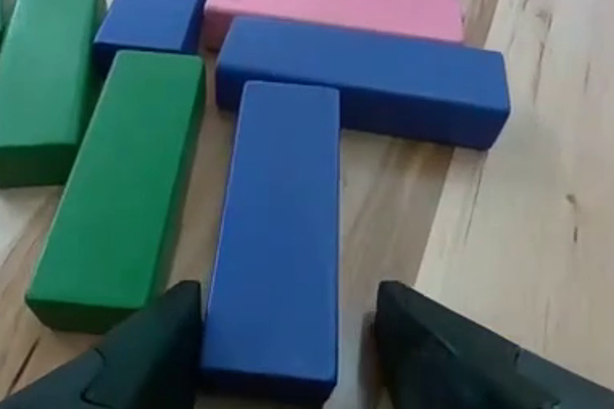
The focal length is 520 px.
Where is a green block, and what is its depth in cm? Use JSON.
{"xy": [120, 187], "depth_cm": 11.1}
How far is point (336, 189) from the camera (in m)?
0.111
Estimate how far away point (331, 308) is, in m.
0.096
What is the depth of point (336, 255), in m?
0.103
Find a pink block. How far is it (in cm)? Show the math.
Location: (332, 2)
Endpoints: (206, 8), (458, 0)
Span in the image = √((458 - 206)² + (8 - 0)²) = 252 px
Real span ≈ 7.5 cm
Distance = focal length × real span / span in the image = 520 × 7.5 / 252 = 15.5 cm
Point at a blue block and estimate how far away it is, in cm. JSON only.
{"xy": [276, 229], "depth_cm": 10.5}
